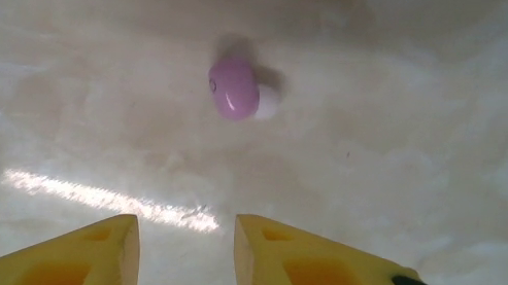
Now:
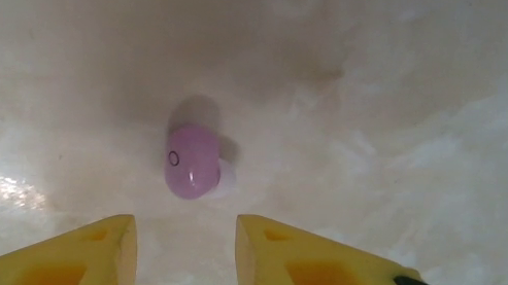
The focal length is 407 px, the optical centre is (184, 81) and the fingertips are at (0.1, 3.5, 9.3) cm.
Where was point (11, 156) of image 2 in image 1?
[99, 107]
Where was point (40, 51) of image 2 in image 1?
[100, 24]
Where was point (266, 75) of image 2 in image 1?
[286, 4]
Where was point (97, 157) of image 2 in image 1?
[160, 100]
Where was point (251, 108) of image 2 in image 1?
[281, 36]
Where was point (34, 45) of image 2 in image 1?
[95, 20]
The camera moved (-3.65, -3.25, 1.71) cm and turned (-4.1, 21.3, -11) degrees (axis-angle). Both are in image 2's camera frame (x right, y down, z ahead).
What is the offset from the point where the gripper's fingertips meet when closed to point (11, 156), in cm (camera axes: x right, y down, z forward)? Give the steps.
In image 1: (99, 107)
Lens distortion: small
Without the rotation = (99, 107) rotated by (4.1, -21.3, 11) degrees = (-81, 44)
Shift in y = 44 - 156 = -112 px
Pixels from centre = 44 - 81 = -37 px
Depth = (focal length · move down - pixels from centre · move ahead) / shift = (407 · (-3.25) - (-37) · 1.71) / (-112) = (-1322.75 - (-63.27)) / (-112) = -1259.48 / (-112) = 11.2 cm
Right of the camera = (x - centre x) · depth / focal length = (11 - 184) · 11.2 / 407 = -4.8 cm
Down from the camera = (y - centre y) · depth / focal length = (156 - 81) · 11.2 / 407 = 2.1 cm
Offset = (right, down, depth) - fingertips = (-4.8, 2.1, 11.2) - (0.1, 3.5, 9.3) = (-4.9, -1.4, 1.9) cm
Between the fingers? no
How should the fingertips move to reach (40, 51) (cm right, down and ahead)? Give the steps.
In image 1: (100, 24)
Lens distortion: small
Without the rotation = (100, 24) rotated by (4.1, -21.3, 11) degrees = (-63, -52)
Shift in x = -63 - 40 = -103 px
Pixels from centre = -63 - 184 = -247 px
Depth = (focal length · move right - pixels from centre · move ahead) / shift = (407 · (-3.65) - (-247) · 1.71) / (-103) = (-1485.55 - (-422.37)) / (-103) = -1063.18 / (-103) = 10.3 cm
Right of the camera = (x - centre x) · depth / focal length = (40 - 184) · 10.3 / 407 = -3.6 cm
Down from the camera = (y - centre y) · depth / focal length = (51 - 81) · 10.3 / 407 = -0.8 cm
Offset = (right, down, depth) - fingertips = (-3.6, -0.8, 10.3) - (0.1, 3.5, 9.3) = (-3.7, -4.3, 1.0) cm
Between the fingers? no
